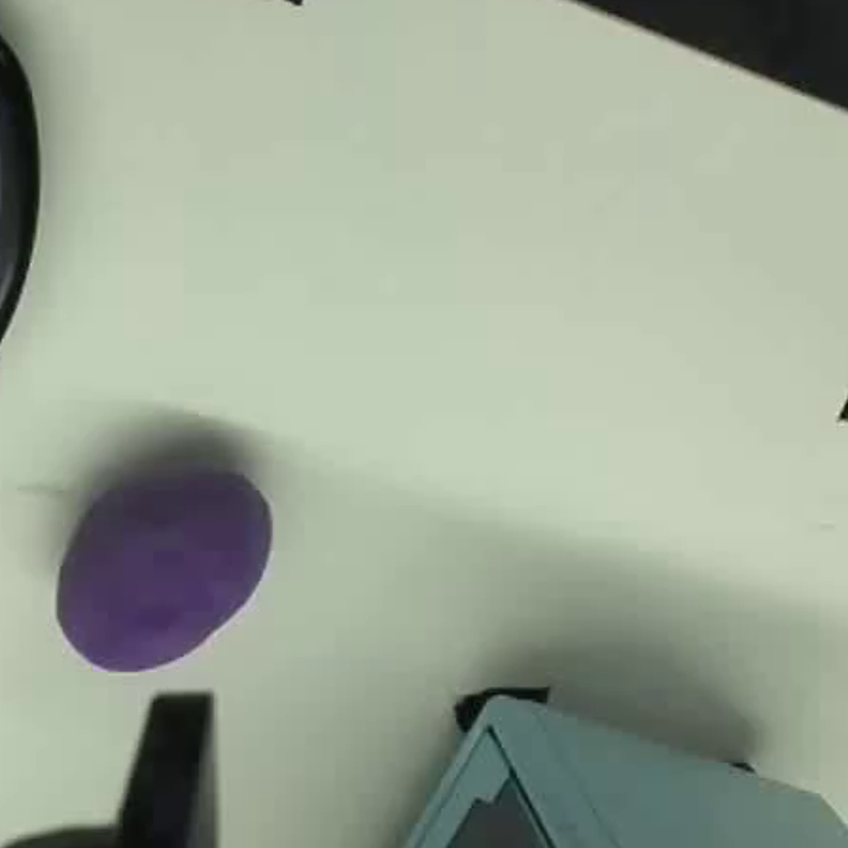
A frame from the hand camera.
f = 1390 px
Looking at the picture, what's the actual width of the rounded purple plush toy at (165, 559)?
Something like 74 millimetres.
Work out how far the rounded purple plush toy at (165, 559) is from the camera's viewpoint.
Approximately 497 millimetres.
